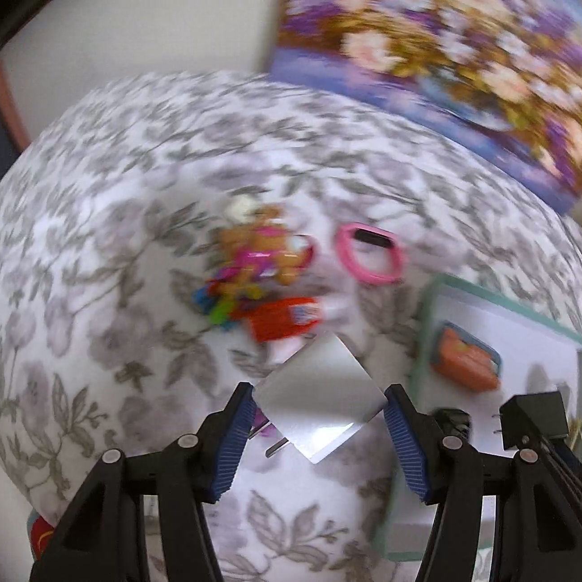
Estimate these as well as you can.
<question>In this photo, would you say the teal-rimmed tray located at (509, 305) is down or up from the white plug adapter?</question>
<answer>Up</answer>
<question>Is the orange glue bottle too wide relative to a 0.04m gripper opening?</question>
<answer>No</answer>
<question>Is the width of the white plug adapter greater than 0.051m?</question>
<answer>No</answer>
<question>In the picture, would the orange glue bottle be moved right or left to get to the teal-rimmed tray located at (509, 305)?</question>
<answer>Right</answer>
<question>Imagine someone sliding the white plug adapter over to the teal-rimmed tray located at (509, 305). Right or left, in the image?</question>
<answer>Right</answer>
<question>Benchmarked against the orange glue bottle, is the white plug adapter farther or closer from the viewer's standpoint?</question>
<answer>Closer</answer>
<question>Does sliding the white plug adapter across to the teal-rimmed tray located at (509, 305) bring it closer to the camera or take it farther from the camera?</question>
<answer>Farther</answer>
